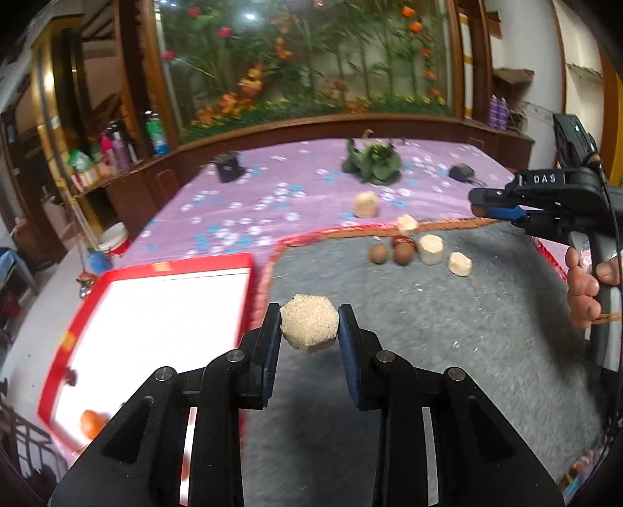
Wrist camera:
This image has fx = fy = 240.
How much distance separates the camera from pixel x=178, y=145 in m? 1.226
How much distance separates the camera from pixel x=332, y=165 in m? 0.519
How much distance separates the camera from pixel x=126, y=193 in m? 1.204
